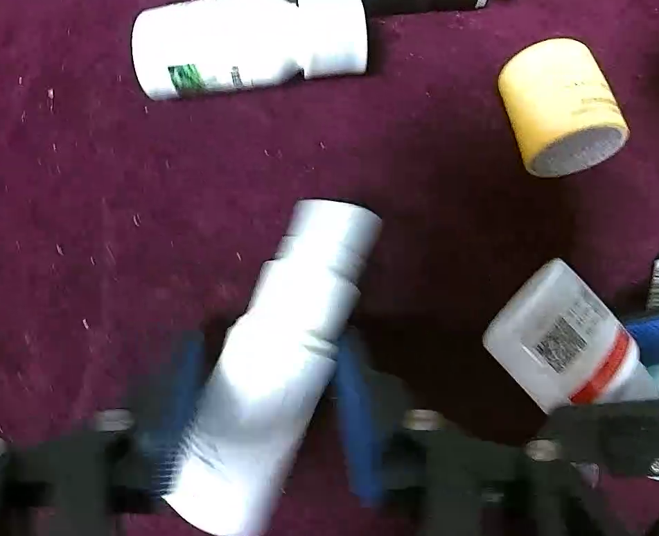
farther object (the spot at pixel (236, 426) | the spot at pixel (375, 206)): The spot at pixel (375, 206).
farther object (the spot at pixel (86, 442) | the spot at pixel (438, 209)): The spot at pixel (438, 209).
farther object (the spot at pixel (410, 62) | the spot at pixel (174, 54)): The spot at pixel (410, 62).
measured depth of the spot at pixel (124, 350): 0.129m.
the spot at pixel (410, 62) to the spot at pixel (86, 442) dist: 0.158m.
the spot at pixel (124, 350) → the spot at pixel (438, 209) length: 0.115m.
